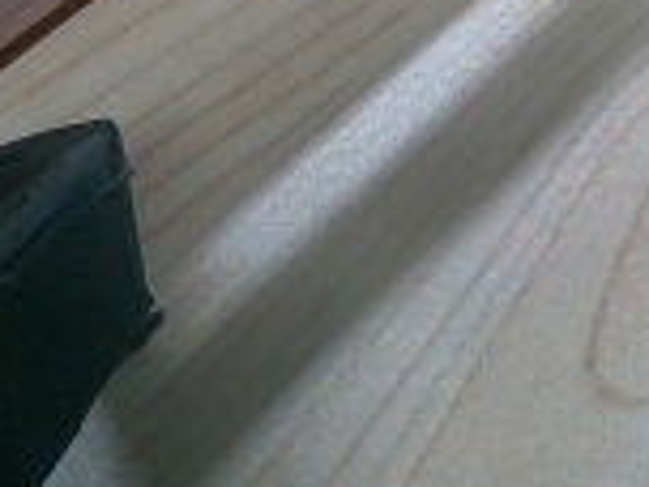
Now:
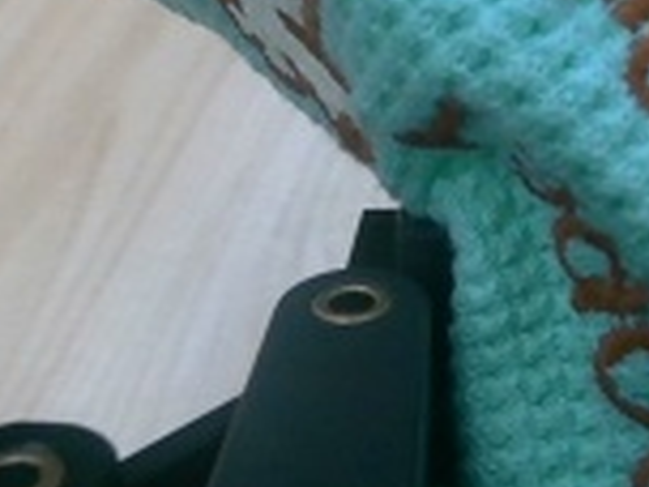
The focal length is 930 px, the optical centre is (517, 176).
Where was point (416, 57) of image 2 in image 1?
out of view
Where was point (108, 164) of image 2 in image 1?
out of view
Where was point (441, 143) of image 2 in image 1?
moved
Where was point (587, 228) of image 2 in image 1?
out of view
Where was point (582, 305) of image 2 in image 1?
out of view
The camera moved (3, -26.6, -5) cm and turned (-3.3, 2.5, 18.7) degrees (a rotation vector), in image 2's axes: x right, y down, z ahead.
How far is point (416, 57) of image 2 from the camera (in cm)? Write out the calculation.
In image 1: out of view, so can't triangulate
Depth ≈ 6.6 cm
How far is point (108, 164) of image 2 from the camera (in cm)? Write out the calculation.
In image 1: out of view, so can't triangulate
Depth ≈ 25.1 cm
